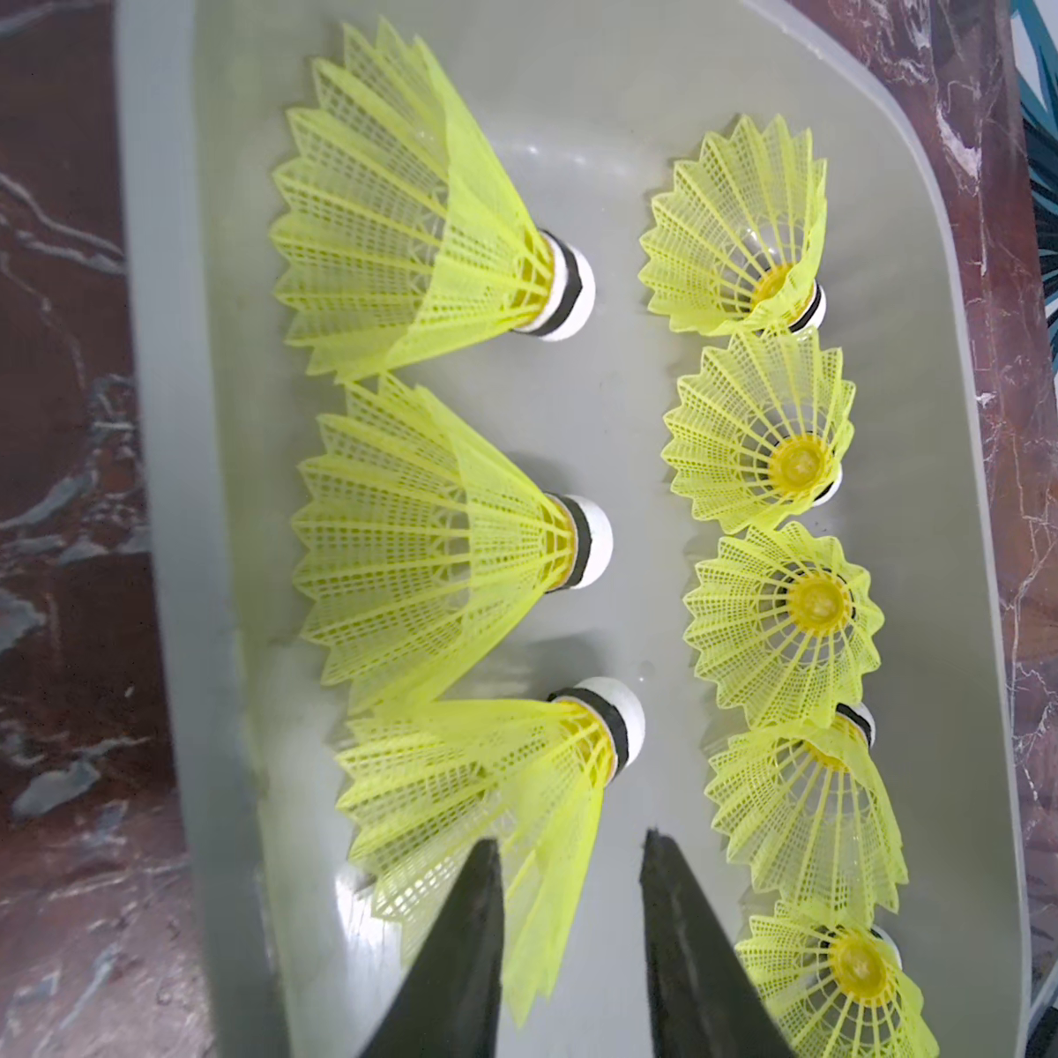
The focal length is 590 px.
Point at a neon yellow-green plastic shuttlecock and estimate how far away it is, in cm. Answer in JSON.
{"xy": [759, 424], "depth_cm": 21.2}
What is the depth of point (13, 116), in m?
0.119
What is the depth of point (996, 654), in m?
0.226
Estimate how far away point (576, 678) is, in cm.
18.5
